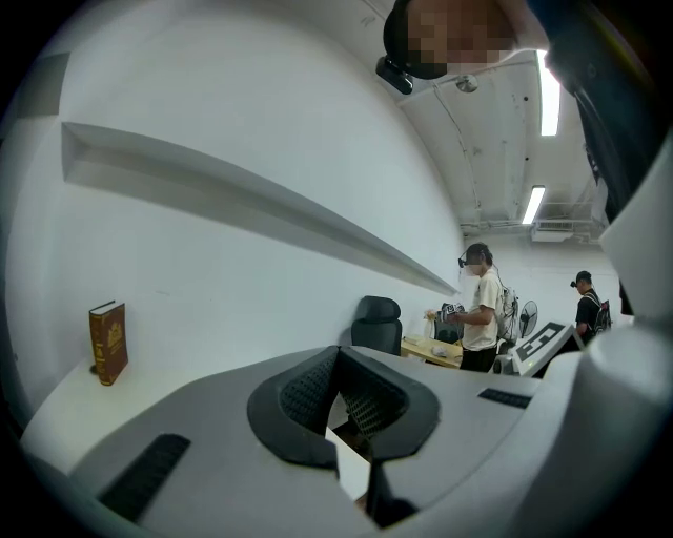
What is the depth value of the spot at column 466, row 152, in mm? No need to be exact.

1554 millimeters.

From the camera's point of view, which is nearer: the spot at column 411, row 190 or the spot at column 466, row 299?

The spot at column 411, row 190.

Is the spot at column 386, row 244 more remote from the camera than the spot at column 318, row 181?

Yes.

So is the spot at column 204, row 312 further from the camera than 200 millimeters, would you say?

Yes.

